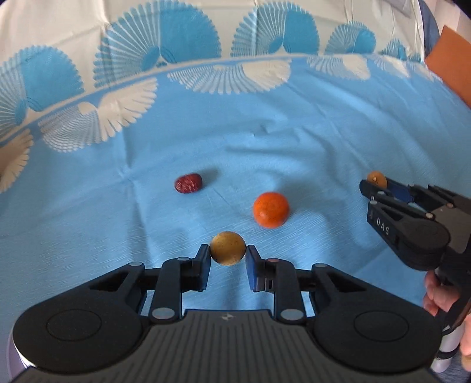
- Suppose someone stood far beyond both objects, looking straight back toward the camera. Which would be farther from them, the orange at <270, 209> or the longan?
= the longan
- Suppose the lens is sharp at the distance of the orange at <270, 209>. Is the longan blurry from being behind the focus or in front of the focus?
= in front of the focus
